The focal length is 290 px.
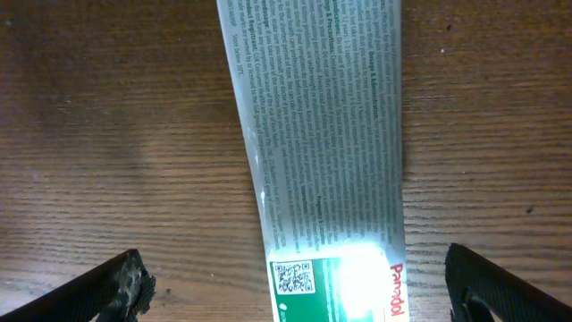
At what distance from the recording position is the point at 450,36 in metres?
0.11

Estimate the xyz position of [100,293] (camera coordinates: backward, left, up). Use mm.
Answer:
(-67, 43, -31)

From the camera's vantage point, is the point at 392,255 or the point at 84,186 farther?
the point at 84,186

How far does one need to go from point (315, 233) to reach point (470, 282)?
0.04 m

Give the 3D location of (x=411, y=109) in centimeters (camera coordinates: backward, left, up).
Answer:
(-11.3, -5.0, 2.0)

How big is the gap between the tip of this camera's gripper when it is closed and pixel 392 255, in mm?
38

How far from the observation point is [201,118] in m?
0.12

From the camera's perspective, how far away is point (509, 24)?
10.5 centimetres

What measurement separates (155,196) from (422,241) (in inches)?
4.65

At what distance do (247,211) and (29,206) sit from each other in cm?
9.7

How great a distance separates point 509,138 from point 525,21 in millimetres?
43

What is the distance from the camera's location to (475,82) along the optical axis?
11.0cm

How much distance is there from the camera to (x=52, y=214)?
128 millimetres

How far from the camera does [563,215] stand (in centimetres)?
12.2

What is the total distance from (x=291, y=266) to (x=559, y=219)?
0.385 feet

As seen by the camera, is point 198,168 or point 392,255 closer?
point 392,255

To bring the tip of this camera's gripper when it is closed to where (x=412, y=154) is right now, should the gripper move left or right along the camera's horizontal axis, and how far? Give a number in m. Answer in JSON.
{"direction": "right", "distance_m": 0.053}

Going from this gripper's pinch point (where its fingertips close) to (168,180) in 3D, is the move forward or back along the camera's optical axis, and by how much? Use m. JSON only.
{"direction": "forward", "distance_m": 0.028}

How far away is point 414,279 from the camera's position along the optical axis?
0.13 meters

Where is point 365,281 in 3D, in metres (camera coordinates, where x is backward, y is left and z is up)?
(-0.101, -0.029, -0.043)

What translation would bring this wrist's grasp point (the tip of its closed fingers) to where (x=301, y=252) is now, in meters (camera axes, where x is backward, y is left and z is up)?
(-0.005, -0.007, 0.003)

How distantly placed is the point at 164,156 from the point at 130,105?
0.077 ft

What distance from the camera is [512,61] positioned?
0.353 feet

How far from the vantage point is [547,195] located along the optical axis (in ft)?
0.39
